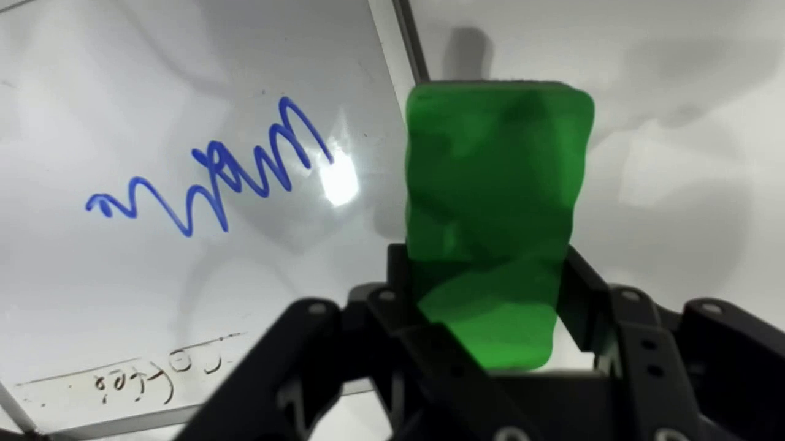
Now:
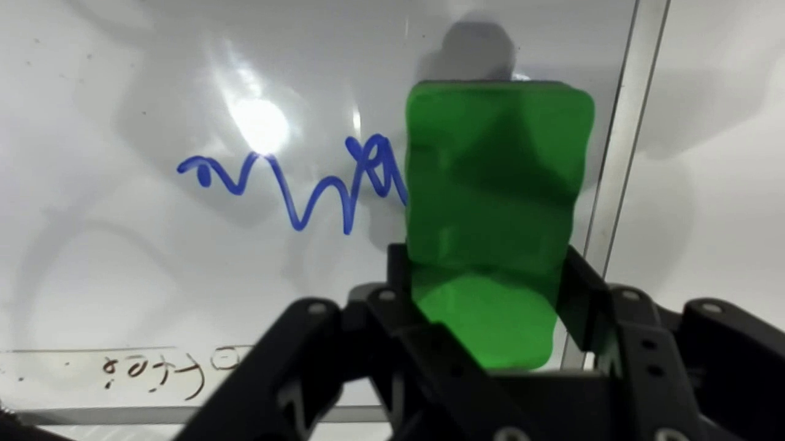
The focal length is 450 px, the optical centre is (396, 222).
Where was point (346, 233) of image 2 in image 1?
[227, 229]
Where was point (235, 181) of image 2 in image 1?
[128, 208]
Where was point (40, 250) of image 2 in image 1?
[20, 295]
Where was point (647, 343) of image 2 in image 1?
on the gripper
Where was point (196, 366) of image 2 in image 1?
[161, 372]
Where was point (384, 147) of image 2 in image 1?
[225, 150]
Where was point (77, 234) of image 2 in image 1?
[40, 276]
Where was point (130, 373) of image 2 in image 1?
[116, 387]
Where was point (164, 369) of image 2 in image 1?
[139, 378]
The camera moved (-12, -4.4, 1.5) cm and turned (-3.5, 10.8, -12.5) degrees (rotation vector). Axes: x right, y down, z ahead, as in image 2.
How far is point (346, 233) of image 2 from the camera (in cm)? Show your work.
In image 1: (227, 229)
Lens distortion: small
Corrected for the turn = (227, 229) rotated by (3.5, -10.8, 12.5) degrees = (127, 151)
Parallax in x = 127 − 346 = -219 px
Pixels from centre = 127 − 396 = -269 px
Depth = (focal length × move right − pixels from centre × move ahead) ÷ parallax = (450 × (-12) − (-269) × 1.5) ÷ (-219) = (-5400 − (-403.5)) ÷ (-219) = -4996.5 ÷ (-219) = 22.8 cm
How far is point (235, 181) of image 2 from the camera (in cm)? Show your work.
In image 1: (128, 208)
Lens distortion: small
Corrected for the turn = (128, 208) rotated by (3.5, -10.8, 12.5) degrees = (9, 99)
Parallax in x = 9 − 235 = -226 px
Pixels from centre = 9 − 396 = -387 px
Depth = (focal length × move right − pixels from centre × move ahead) ÷ parallax = (450 × (-12) − (-387) × 1.5) ÷ (-226) = (-5400 − (-580.5)) ÷ (-226) = -4819.5 ÷ (-226) = 21.3 cm
